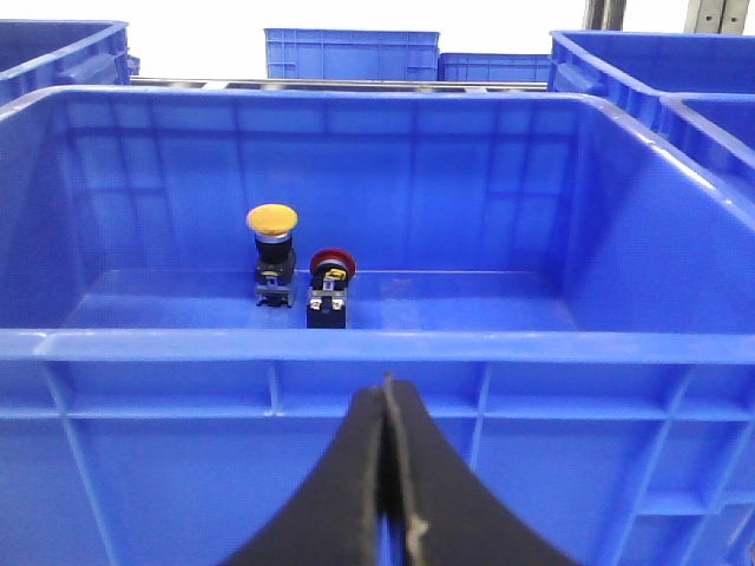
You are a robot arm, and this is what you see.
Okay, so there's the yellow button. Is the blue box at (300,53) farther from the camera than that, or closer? Farther.
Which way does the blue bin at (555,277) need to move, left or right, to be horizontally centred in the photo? Left.
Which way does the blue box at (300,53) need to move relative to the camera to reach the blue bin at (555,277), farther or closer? Closer.
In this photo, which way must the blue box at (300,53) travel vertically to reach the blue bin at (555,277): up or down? Down.
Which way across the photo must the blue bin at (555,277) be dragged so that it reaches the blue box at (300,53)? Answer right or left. Left.
